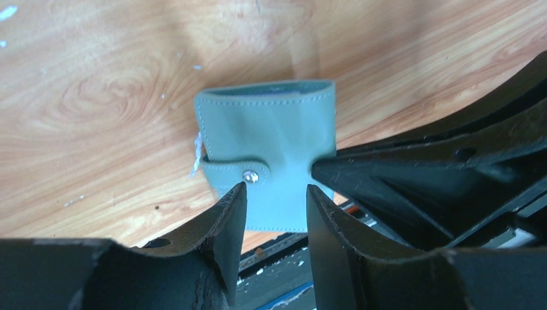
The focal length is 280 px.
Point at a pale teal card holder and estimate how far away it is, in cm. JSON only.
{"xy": [266, 124], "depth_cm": 15.1}
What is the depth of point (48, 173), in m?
0.155
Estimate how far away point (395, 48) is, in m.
0.188
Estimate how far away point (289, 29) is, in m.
0.158
